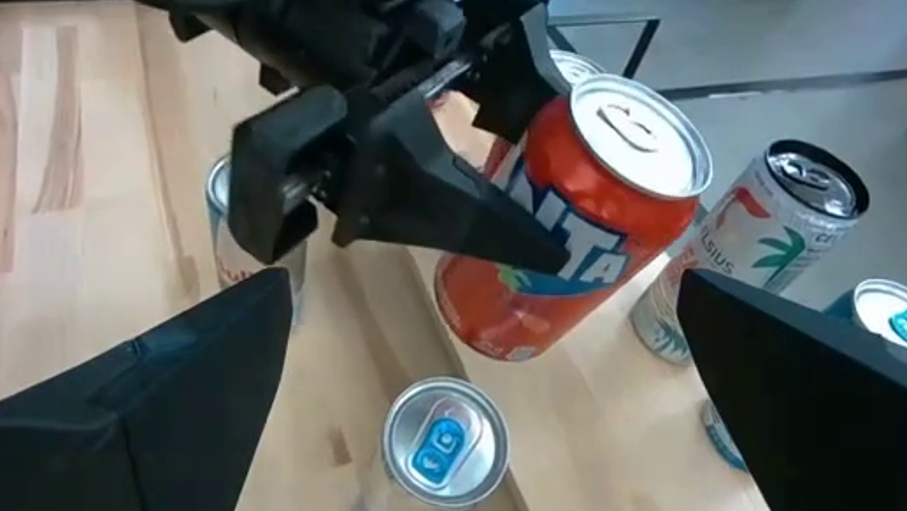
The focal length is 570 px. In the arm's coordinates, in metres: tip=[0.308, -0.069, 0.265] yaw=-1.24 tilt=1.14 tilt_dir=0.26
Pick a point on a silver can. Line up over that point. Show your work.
Silver can: at (793, 204)
Where the gripper would land: below the picture
Error right in the picture ≈ 0.171 m
Error up in the picture ≈ 0.125 m
Picture right, in the arm's axes = (cos(yaw), sin(yaw)) = (cos(-1.24), sin(-1.24)) = (0.325, -0.946)
Picture up, in the arm's axes = (-sin(yaw), cos(yaw)) = (0.946, 0.325)
Move = error right · picture right + error up · picture up = 0.171 · (0.325, -0.946) + 0.125 · (0.946, 0.325) = (0.174, -0.121) m
Target = tip + move = (0.308, -0.069) + (0.174, -0.121) = (0.482, -0.190) m
Distance to move = √(0.174² + (-0.121)²) = 0.212 m
Lined up before moving (within 0.02 m)? 0.212 ≥ 0.02, so no
